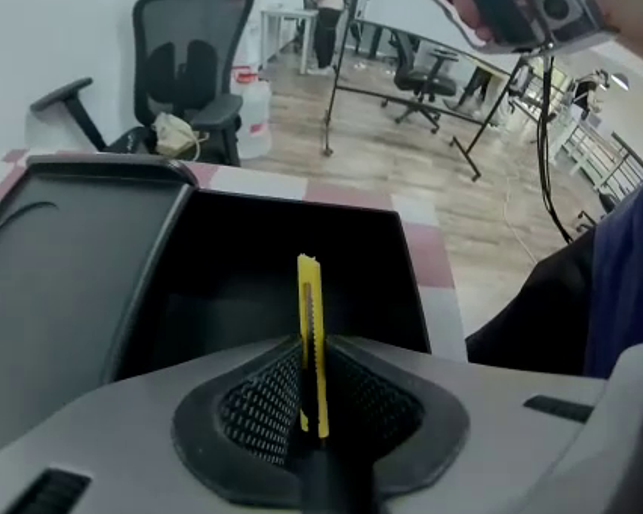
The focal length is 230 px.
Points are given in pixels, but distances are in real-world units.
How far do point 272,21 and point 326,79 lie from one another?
41.53 inches

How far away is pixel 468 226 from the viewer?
1.30 m

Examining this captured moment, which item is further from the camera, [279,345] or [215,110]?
[215,110]

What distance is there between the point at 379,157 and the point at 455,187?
595mm

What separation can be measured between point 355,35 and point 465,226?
11.304 feet

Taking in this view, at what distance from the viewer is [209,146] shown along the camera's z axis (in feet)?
2.08

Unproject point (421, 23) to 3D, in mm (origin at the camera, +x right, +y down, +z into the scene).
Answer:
(586, -1268, 814)

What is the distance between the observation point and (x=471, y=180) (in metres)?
1.55

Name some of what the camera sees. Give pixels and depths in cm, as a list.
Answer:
- open black box (283, 257): 15.0 cm

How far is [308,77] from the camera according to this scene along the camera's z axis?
2.10 m

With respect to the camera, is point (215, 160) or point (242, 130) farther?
point (242, 130)

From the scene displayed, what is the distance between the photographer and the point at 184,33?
0.50m

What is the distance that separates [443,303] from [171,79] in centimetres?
106.7

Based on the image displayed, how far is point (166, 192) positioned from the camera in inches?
3.72

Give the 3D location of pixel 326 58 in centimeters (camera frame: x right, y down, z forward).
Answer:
(8.8, -239.2, 213.0)

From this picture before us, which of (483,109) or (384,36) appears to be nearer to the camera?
(483,109)

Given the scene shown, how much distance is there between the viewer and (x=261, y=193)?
0.19 meters

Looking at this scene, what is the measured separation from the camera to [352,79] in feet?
6.94
